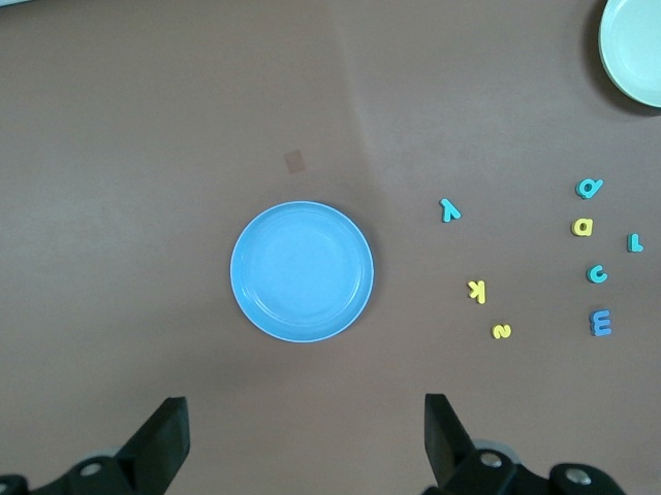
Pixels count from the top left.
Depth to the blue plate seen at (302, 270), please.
The blue plate seen at (302, 270) has a depth from the camera of 57.2cm.
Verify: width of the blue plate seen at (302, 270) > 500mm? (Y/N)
N
